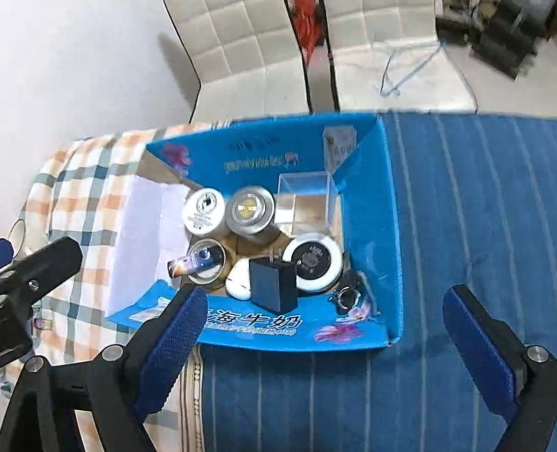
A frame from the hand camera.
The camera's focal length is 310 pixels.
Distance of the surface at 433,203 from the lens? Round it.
15 in.
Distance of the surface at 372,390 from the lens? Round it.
13 in.
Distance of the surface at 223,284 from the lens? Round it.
17 in.
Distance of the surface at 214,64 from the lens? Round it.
41 in.
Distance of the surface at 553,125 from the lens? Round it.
14 in.
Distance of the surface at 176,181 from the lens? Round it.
18 in.
